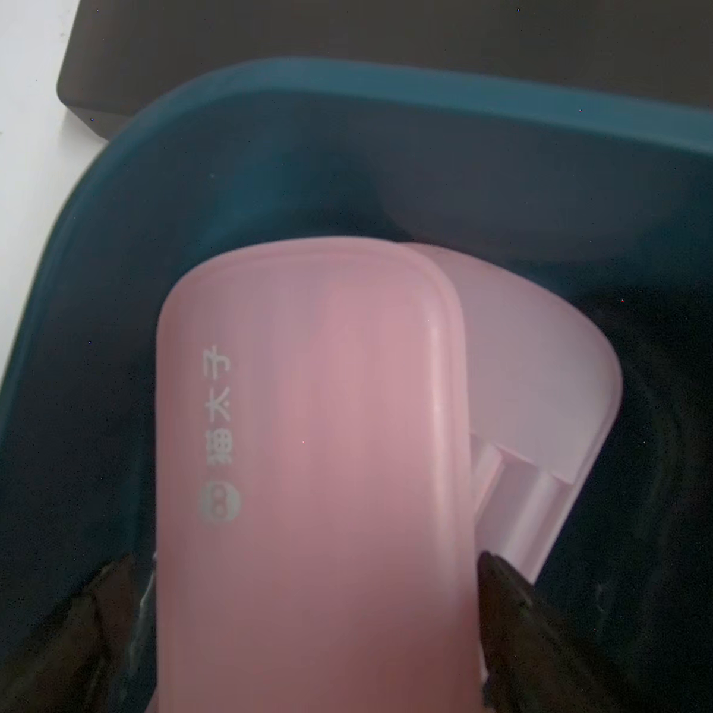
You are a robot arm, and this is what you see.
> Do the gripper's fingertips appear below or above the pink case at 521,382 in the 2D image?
below
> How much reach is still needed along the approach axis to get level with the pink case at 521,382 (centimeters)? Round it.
2 cm
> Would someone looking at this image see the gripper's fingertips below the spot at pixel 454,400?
yes
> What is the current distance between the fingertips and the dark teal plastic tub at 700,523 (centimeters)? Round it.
10 cm
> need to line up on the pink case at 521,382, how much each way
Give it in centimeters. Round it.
5 cm right, 4 cm up
